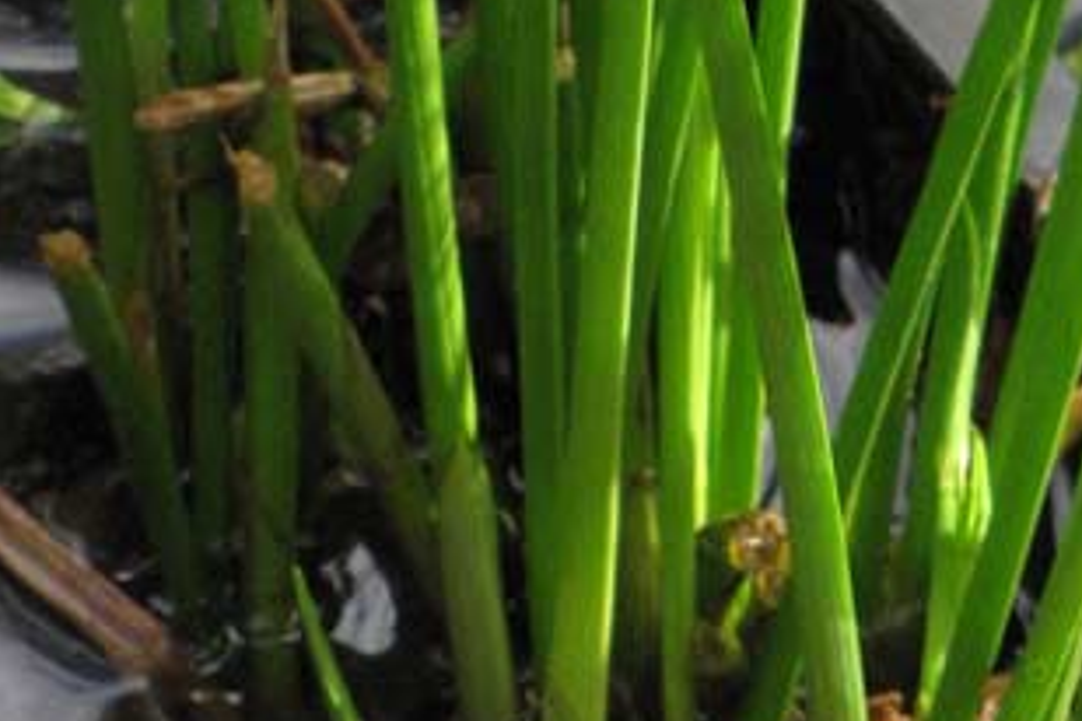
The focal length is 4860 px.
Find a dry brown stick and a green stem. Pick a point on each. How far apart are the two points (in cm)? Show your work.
Dry brown stick: at (239, 99), depth ≈ 91.8 cm
Green stem: at (131, 414), depth ≈ 96.4 cm
Offset across the image ≈ 6.9 cm
Depth offset = 96.4 - 91.8 = 4.6 cm
Total distance = sqrt(offset across the image^2 + depth offset^2) = sqrt(6.9^2 + 4.6^2) = 8.3 cm
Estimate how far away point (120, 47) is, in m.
0.917
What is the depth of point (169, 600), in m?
0.998
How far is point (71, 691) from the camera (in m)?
0.990
